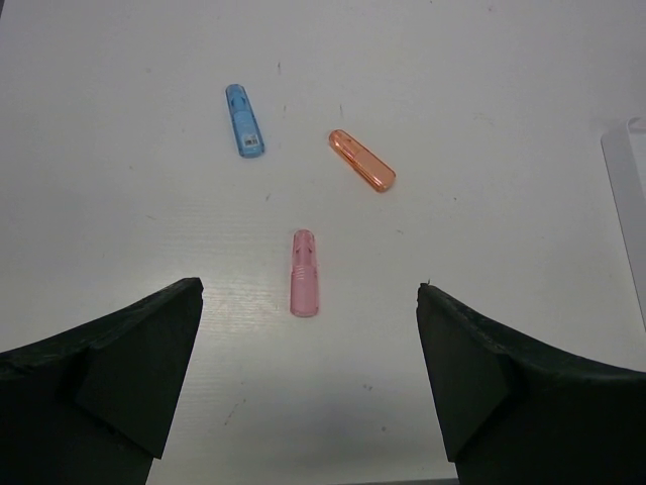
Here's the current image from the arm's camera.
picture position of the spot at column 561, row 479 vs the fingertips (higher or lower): Lower.
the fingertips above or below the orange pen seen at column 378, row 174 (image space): Below.
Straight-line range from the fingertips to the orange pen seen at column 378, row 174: 29.2 cm.
